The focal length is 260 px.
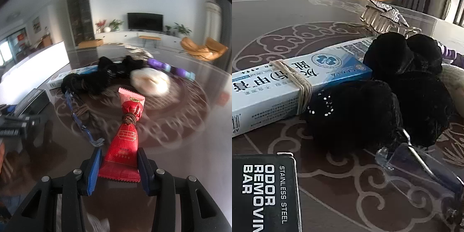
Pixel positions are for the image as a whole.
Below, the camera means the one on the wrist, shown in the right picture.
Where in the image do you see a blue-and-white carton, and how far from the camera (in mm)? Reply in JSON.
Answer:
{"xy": [268, 94], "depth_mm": 154}

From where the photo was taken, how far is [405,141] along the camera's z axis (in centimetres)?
14.6

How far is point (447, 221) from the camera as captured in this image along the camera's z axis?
14.5 cm

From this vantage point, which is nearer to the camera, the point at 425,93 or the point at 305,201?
the point at 305,201

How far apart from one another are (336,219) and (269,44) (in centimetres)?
20.7

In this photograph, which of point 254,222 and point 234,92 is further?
point 234,92

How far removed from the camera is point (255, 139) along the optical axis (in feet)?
0.50

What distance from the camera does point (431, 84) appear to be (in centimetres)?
18.1

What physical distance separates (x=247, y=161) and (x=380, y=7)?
24.9 centimetres

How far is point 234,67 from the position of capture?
216mm

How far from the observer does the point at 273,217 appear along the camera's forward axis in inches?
3.27

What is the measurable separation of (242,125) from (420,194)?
119 millimetres

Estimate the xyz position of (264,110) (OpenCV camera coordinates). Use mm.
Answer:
(-51, -4, 154)

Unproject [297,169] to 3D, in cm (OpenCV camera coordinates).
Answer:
(-2.9, 3.1, 14.3)

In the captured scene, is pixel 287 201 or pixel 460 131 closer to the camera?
pixel 287 201

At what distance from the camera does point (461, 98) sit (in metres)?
0.23

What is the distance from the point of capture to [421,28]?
1.564 ft

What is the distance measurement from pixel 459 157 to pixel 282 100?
0.14 meters
